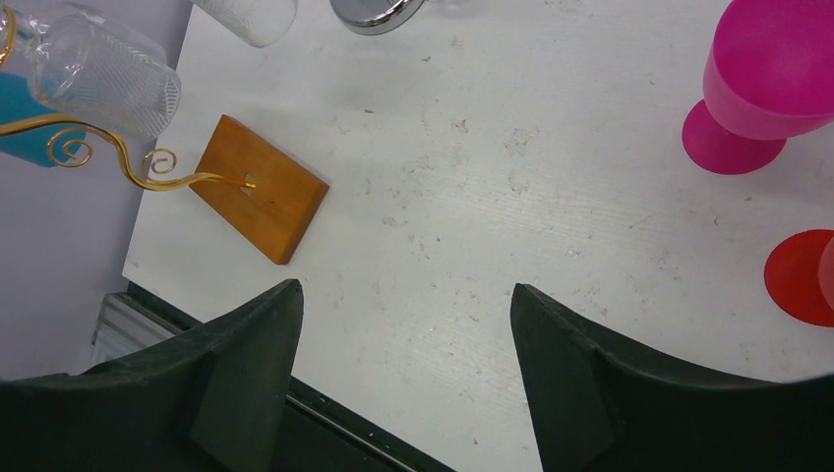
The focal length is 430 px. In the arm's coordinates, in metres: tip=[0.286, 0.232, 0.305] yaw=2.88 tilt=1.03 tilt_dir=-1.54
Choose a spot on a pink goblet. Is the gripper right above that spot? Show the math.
Pink goblet: at (765, 103)
Spot straight below the gripper: (544, 279)
Offset right in the image ≈ 0.142 m
Offset up in the image ≈ 0.094 m
Image right, in the arm's axes = (cos(yaw), sin(yaw)) = (cos(2.88), sin(2.88)) = (-0.966, 0.259)
Image up, in the arm's axes = (-sin(yaw), cos(yaw)) = (-0.259, -0.966)
Move = offset right * image right + offset up * image up = 0.142 * (-0.966, 0.259) + 0.094 * (-0.259, -0.966) = (-0.162, -0.054) m
Goal = tip + move = (0.286, 0.232) + (-0.162, -0.054) = (0.124, 0.178) m
Distance to move = sqrt((-0.162)^2 + (-0.054)^2) = 0.171 m
Lined up (within 0.02 m)? 0.171 >= 0.02, so no
